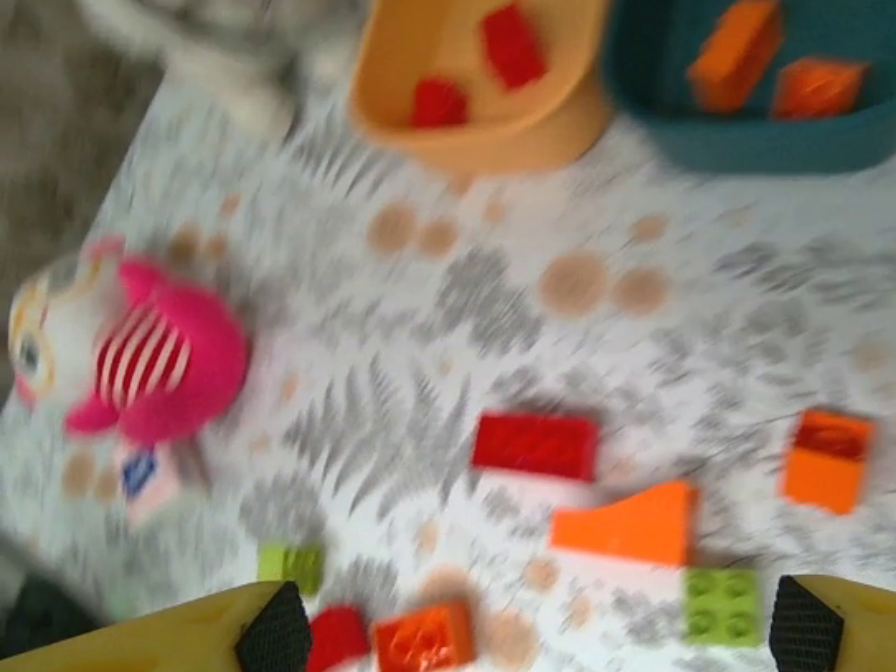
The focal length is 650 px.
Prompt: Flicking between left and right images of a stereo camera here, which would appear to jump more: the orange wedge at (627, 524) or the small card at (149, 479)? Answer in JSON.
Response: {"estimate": "the orange wedge"}

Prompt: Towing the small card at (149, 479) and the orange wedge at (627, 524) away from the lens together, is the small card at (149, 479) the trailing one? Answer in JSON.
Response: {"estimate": "no"}

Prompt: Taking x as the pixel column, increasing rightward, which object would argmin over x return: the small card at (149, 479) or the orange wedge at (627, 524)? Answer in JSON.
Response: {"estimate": "the small card"}

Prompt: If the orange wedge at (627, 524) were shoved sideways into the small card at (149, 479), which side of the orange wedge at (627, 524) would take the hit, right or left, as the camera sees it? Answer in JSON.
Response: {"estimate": "left"}

